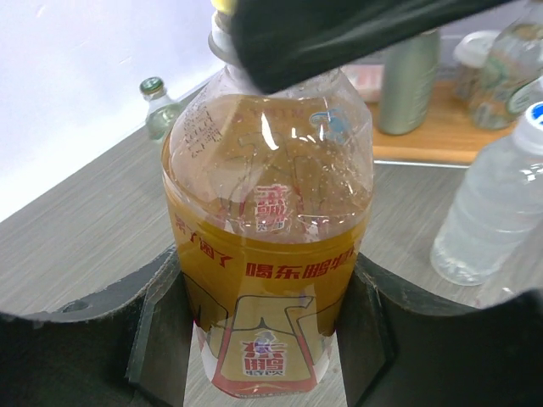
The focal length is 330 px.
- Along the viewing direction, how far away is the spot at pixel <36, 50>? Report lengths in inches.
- The spot at pixel <36, 50> sits about 19in away.
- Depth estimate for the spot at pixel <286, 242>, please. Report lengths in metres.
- 0.08m or so.
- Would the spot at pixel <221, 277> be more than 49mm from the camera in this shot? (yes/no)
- Yes
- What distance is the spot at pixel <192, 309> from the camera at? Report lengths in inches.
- Approximately 5in.
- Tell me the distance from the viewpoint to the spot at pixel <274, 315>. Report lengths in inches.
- Its depth is about 4in.
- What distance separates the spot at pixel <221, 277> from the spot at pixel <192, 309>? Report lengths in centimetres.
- Approximately 4cm.
